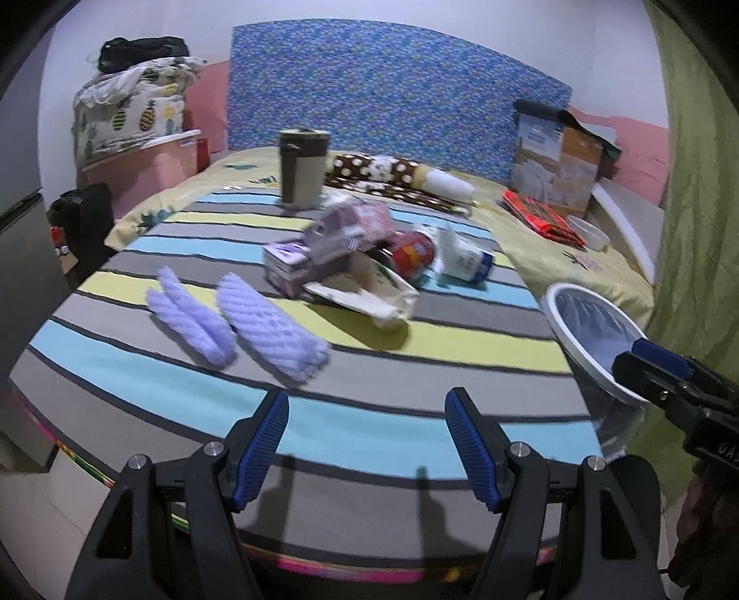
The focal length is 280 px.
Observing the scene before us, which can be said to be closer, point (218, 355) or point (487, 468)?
point (487, 468)

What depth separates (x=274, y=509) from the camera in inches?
4.71

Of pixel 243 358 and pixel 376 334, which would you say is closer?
pixel 243 358

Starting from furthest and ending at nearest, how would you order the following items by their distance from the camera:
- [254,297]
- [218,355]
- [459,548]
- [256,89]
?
1. [256,89]
2. [254,297]
3. [218,355]
4. [459,548]

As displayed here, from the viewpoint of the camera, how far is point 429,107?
1.157 meters

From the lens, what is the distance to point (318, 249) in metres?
0.235

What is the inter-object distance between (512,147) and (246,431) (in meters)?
1.769

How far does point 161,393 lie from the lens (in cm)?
15.7

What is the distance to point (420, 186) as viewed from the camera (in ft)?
2.569

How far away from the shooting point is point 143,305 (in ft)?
0.719

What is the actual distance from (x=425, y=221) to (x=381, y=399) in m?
0.378

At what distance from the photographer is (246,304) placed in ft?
0.659

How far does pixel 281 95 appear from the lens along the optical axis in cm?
111.2

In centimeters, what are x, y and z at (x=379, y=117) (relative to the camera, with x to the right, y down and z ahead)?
(7.0, -103.9, 120.8)

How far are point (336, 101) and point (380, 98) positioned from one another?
8.89 inches

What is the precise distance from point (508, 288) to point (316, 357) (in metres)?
0.272

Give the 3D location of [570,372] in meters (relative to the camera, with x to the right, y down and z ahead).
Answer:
(0.208, 0.055, 0.232)
